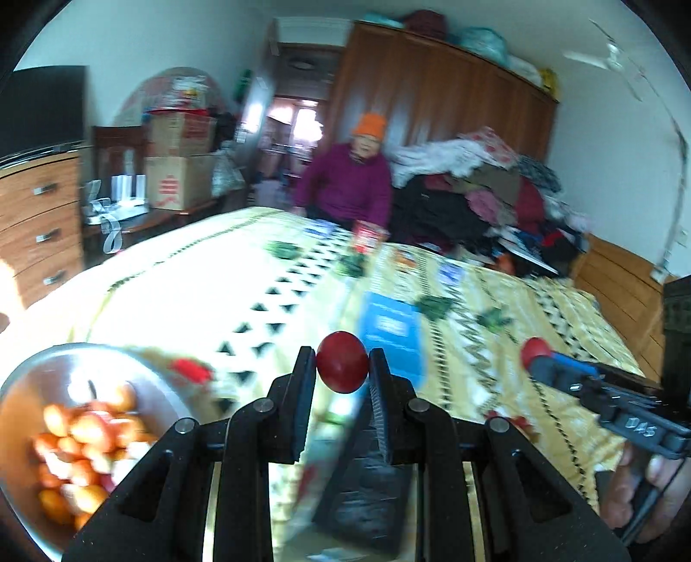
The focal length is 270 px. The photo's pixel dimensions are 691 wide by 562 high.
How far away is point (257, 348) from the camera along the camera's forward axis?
17.10 inches

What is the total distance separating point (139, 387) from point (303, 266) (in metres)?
0.597

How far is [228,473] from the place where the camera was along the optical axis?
4.8cm

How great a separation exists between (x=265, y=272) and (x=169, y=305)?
0.908 ft

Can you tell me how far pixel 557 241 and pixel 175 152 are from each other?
2.294 metres

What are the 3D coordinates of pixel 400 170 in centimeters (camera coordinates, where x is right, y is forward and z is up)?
(34.3, 148.7, 71.9)

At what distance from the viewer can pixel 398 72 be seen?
60.53 inches

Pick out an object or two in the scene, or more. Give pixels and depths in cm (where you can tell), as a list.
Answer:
- yellow patterned bedspread (497, 294): 104.8 cm
- metal bowl (26, 381)

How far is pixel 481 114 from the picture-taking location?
1.576 meters

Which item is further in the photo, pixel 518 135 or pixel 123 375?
pixel 518 135

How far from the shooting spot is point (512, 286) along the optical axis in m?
1.139

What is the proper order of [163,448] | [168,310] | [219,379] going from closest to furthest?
1. [163,448]
2. [219,379]
3. [168,310]

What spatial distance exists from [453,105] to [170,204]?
6.951 feet

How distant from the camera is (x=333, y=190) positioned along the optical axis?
1.492m

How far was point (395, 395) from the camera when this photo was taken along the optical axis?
0.084 m

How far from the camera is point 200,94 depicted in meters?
1.189

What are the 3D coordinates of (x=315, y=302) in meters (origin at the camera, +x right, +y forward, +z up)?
(-0.067, 0.620, -0.033)

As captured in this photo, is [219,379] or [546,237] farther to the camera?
[546,237]
